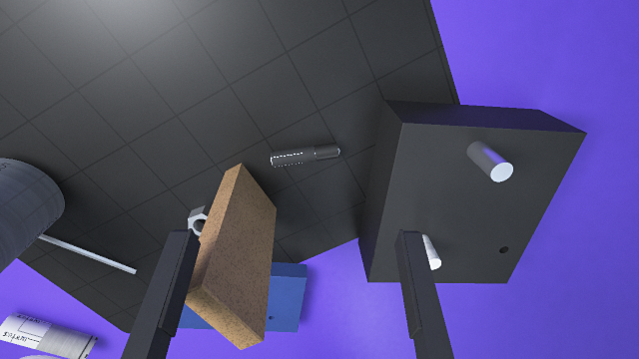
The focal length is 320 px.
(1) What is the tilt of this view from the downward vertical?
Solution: 31°
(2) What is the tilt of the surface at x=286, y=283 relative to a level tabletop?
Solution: 0°
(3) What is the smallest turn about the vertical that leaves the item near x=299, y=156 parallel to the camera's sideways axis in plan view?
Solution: 8°
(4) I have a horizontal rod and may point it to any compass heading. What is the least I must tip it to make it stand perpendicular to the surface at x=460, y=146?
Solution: 90°
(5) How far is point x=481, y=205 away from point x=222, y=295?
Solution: 16 cm
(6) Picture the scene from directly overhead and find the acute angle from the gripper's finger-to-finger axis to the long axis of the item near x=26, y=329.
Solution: 36°
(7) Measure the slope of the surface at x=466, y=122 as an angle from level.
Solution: 89°
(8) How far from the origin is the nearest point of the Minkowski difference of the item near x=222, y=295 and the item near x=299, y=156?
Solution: 2 cm
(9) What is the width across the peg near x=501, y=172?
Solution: 1 cm
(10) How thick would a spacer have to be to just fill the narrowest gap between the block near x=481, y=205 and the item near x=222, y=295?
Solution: 7 cm
